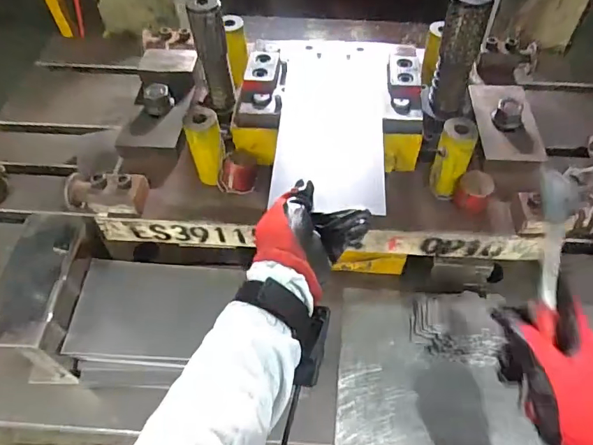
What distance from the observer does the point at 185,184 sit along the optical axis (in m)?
0.617

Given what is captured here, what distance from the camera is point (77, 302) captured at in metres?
0.561

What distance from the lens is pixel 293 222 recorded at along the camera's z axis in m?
0.413

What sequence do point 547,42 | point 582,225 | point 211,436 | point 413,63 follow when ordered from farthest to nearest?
point 547,42, point 413,63, point 582,225, point 211,436

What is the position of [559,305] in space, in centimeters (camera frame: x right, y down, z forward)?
(22.5, 7.1, 38.5)

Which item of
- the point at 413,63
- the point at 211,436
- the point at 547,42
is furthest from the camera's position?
the point at 547,42

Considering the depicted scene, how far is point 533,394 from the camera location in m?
0.351

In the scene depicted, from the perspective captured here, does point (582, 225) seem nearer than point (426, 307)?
Yes

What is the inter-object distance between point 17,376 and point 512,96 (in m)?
0.806

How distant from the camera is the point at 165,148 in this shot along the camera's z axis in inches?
24.70

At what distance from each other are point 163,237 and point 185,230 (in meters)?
0.037

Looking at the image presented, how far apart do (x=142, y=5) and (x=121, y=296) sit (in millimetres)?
721

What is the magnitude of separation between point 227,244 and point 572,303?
390mm

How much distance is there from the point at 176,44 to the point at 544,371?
68.2cm

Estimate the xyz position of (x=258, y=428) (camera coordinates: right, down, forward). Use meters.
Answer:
(-0.026, 0.143, 0.323)

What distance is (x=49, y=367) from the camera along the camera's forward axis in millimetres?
584

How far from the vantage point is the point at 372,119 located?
546 millimetres

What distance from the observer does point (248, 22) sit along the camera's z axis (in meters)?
1.461

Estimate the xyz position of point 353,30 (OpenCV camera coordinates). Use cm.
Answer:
(17.6, -59.6, 141.1)

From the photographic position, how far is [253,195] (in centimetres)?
59.5

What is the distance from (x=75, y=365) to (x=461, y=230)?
48.8 centimetres

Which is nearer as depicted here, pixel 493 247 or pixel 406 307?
pixel 493 247

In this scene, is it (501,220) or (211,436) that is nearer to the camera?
(211,436)
